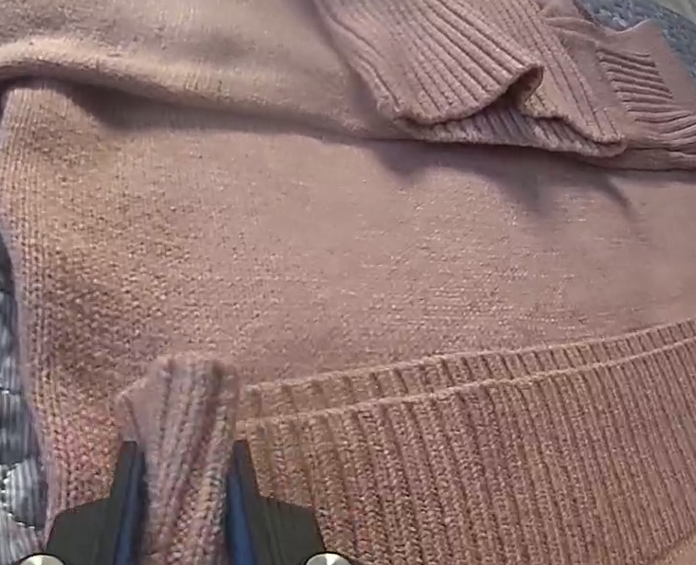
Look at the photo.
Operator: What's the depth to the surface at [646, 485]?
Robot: approx. 18.9 cm
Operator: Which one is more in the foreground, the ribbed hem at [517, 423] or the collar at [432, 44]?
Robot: the ribbed hem
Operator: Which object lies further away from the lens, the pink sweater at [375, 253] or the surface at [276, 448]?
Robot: the pink sweater at [375, 253]
